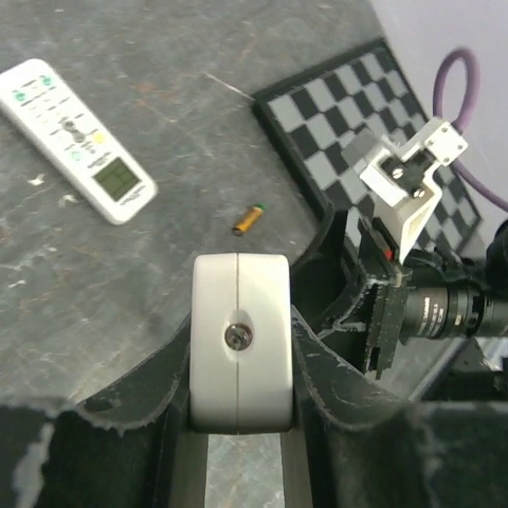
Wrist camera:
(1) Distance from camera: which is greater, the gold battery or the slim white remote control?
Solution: gold battery
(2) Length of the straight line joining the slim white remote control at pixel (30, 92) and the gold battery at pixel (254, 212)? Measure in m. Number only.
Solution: 0.212
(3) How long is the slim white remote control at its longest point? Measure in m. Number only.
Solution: 0.130
